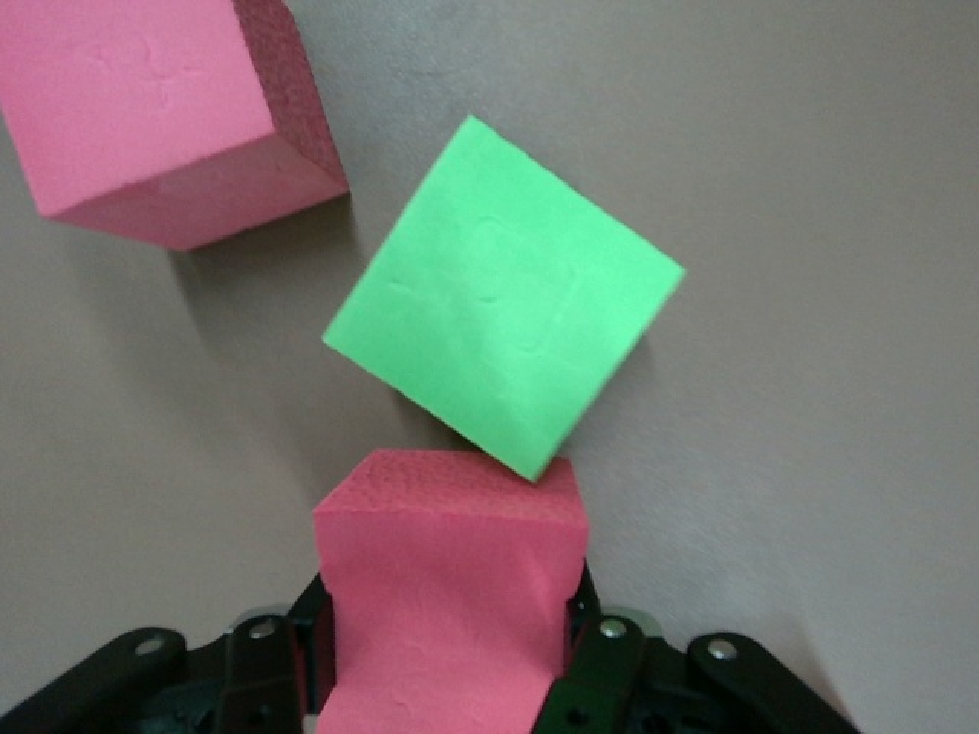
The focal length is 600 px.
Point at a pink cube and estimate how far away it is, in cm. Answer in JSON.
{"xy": [453, 558], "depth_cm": 12.5}
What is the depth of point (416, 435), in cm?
20.0
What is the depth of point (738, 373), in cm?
19.6
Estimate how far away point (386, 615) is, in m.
0.127
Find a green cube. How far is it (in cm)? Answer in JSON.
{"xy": [505, 298], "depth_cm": 13.5}
